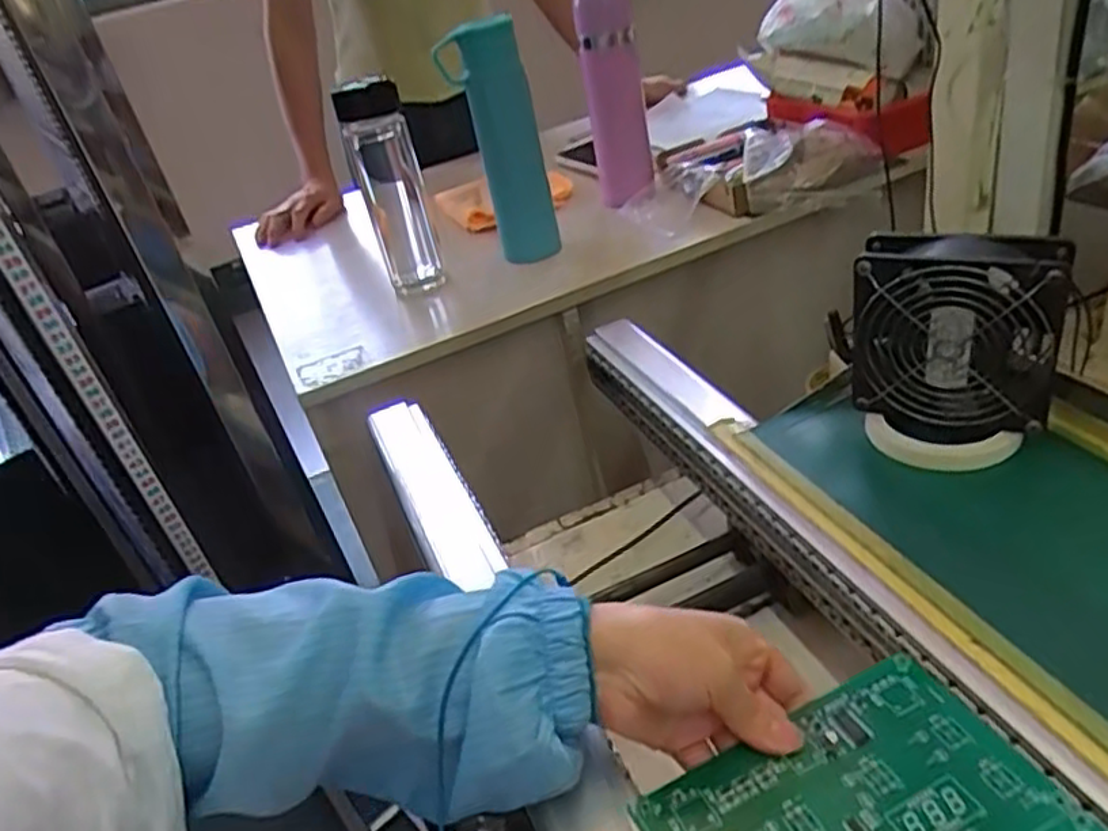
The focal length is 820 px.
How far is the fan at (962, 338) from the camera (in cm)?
54.8
